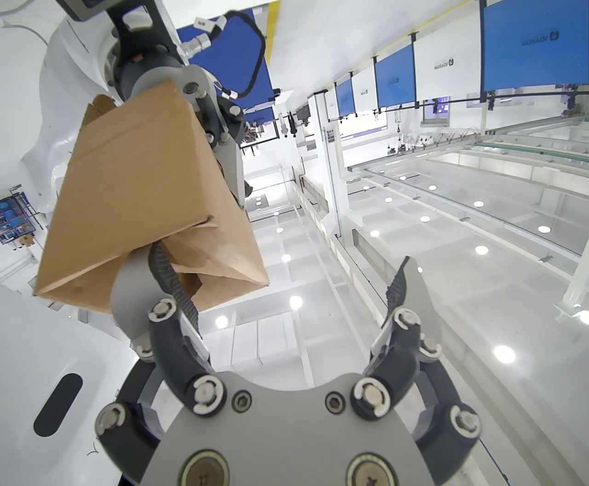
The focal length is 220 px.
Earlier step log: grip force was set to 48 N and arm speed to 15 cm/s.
what's the real distance the carton at (138, 193) to the surface at (389, 71)
(Unit: m) Roughly is fine. Leave out the unit.
5.2
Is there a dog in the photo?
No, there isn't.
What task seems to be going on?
Handling a paper bag or carton with robot grippers
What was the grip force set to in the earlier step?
48 N
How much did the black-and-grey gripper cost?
The photo can't show what the gripper cost, so I can't tell.
